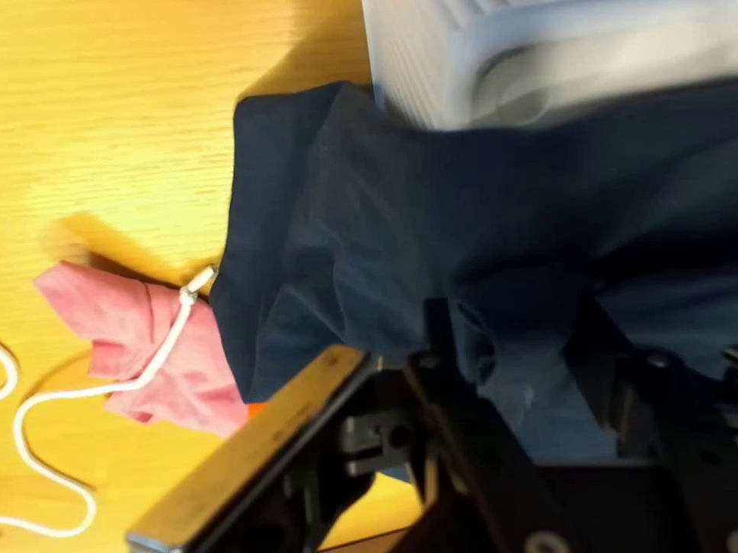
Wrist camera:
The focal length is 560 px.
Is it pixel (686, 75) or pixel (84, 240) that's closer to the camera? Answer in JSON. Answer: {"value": "pixel (686, 75)"}
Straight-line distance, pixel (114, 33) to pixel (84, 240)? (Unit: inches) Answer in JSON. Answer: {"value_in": 5}
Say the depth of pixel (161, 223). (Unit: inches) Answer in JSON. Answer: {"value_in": 14}
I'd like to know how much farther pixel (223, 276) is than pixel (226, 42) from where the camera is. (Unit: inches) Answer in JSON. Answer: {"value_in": 3}
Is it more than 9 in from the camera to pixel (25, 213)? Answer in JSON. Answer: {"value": true}
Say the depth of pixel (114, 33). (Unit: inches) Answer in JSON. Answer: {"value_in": 11}
